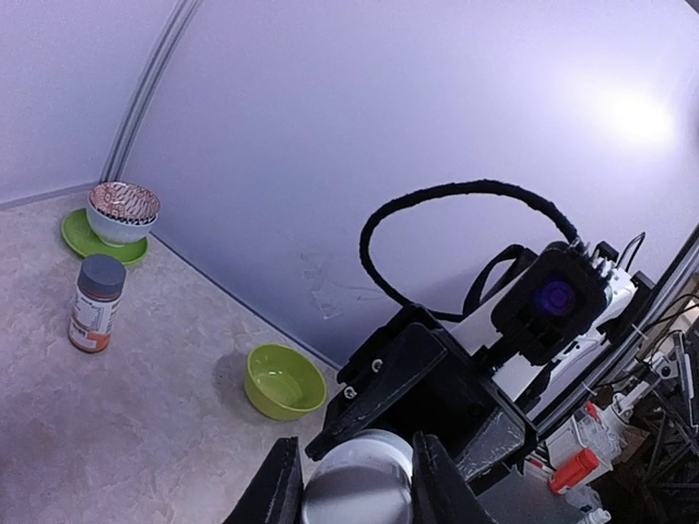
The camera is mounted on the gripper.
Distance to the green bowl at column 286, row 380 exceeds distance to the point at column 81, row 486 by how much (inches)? approx. 11 inches
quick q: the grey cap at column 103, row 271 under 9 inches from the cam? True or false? false
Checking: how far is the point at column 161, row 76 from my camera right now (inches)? approx. 25 inches
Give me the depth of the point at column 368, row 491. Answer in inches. approx. 3 inches
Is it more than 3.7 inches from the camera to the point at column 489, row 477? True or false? true
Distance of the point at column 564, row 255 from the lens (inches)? approx. 5 inches
